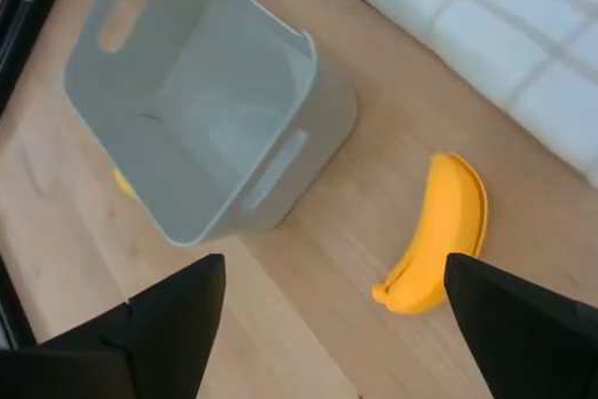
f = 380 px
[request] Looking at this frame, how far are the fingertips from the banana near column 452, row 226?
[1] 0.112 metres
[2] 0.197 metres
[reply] 1
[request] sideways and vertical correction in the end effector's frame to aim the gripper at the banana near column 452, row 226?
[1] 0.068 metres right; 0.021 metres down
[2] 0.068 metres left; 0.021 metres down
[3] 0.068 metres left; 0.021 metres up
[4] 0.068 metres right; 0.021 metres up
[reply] 1
